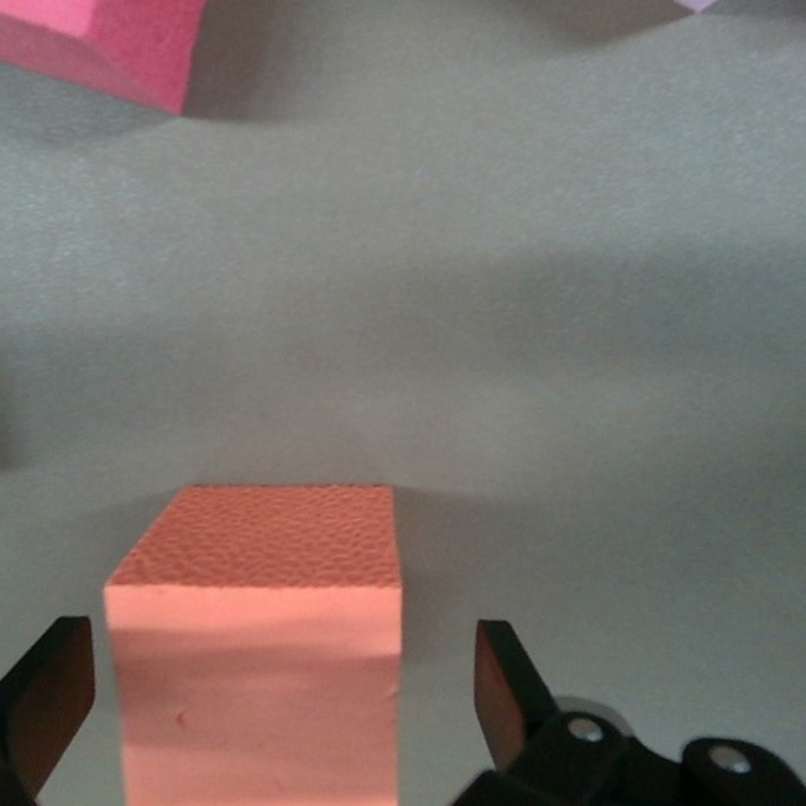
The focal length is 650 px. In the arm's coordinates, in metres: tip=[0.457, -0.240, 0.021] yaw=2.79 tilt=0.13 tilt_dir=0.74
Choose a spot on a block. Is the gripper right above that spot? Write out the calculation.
Block: at (254, 605)
Going straight down, the gripper lands at: (283, 656)
Gap right in the image ≈ -0.001 m
Gap up in the image ≈ 0.029 m
Image right, in the arm's axes = (cos(yaw), sin(yaw)) = (cos(2.79), sin(2.79)) = (-0.939, 0.344)
Image up, in the arm's axes = (-sin(yaw), cos(yaw)) = (-0.344, -0.939)
Move = gap right × image right + gap up × image up = -0.001 × (-0.939, 0.344) + 0.029 × (-0.344, -0.939) = (-0.009, -0.028) m
Target = tip + move = (0.457, -0.240) + (-0.009, -0.028) = (0.448, -0.268) m
Distance to move = √((-0.009)² + (-0.028)²) = 0.029 m
Lined up (within 0.02 m)? 0.029 ≥ 0.02, so no
